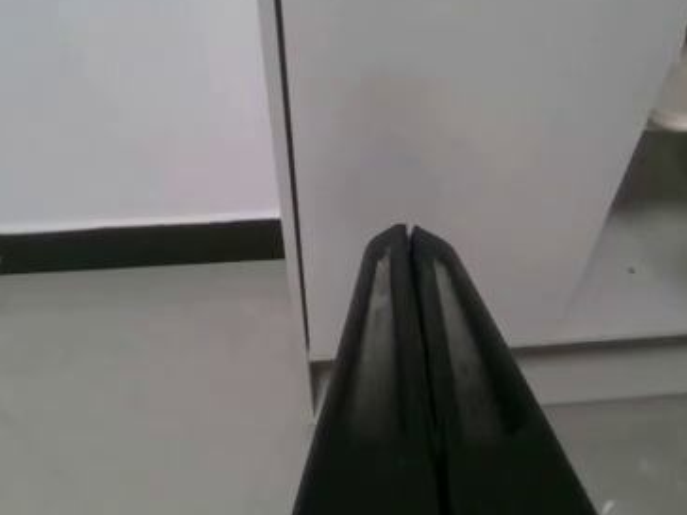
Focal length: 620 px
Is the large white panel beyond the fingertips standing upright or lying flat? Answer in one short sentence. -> The large white panel is standing upright.
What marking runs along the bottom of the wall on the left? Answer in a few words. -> A plain black band
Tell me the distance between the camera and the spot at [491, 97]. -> about 367 mm
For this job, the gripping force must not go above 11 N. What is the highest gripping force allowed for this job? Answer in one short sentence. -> The highest gripping force allowed is 11 N.
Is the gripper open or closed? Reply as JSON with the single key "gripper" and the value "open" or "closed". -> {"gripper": "closed"}
